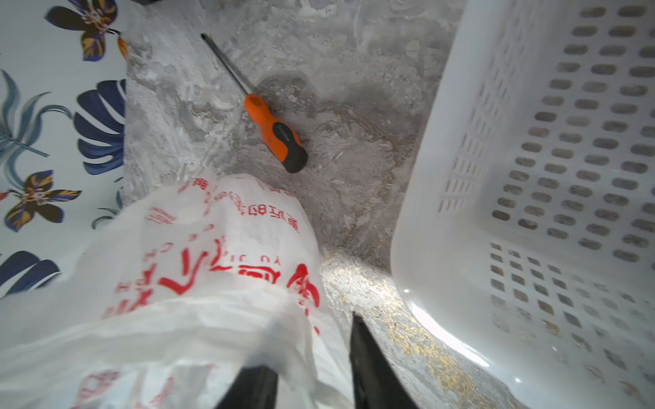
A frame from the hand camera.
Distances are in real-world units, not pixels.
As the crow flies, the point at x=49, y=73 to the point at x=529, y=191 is 740 millimetres.
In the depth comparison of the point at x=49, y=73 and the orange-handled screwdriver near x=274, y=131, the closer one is the orange-handled screwdriver near x=274, y=131.
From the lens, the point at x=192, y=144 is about 370 millimetres away.
